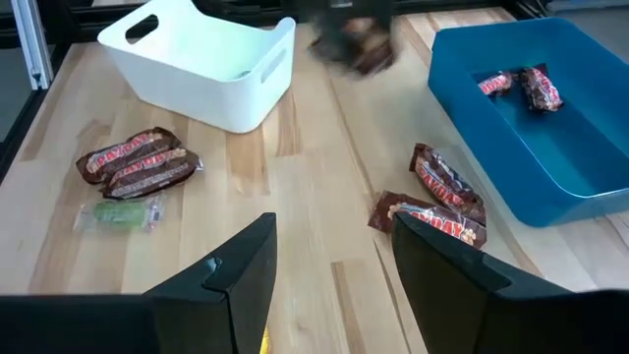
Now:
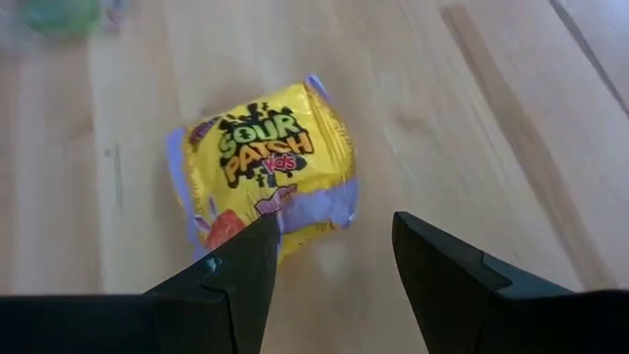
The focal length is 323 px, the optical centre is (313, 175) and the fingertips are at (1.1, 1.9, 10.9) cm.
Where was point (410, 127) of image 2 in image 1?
[302, 331]
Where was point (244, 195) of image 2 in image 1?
out of view
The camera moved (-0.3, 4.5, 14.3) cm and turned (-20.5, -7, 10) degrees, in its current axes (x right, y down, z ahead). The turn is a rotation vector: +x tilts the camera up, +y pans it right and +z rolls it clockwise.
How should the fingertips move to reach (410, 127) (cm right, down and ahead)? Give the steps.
In image 1: (302, 331)
Lens distortion: small
Corrected for the turn = (302, 331) rotated by (20.5, 7, -10) degrees = (356, 202)
Shift in y = 202 − 127 = 75 px
Pixels from centre = 202 − 175 = 27 px
Depth = (focal length × move down − pixels from centre × move ahead) / shift = (323 × 4.5 − 27 × 14.3) / 75 = (1453.5 − 386.1) / 75 = 1067.4 / 75 = 14.2 cm
Right of the camera = (x − centre x) × depth / focal length = (410 − 313) × 14.2 / 323 = 4.3 cm
Down from the camera = (y − centre y) × depth / focal length = (127 − 175) × 14.2 / 323 = -2.1 cm
Offset = (right, down, depth) − fingertips = (4.3, -2.1, 14.2) − (1.1, 1.9, 10.9) = (3.2, -4.0, 3.3) cm
Would closing now pinch that exact spot? no
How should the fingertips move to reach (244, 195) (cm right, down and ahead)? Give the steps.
In image 1: out of view, so can't triangulate
Depth by eye ≈ 11.6 cm
Right of the camera = (x − centre x) × depth / focal length = (244 − 313) × 11.6 / 323 = -2.5 cm
Down from the camera = (y − centre y) × depth / focal length = (195 − 175) × 11.6 / 323 = 0.7 cm
Offset = (right, down, depth) − fingertips = (-2.5, 0.7, 11.6) − (1.1, 1.9, 10.9) = (-3.6, -1.2, 0.7) cm
Would closing now pinch that exact spot? maybe
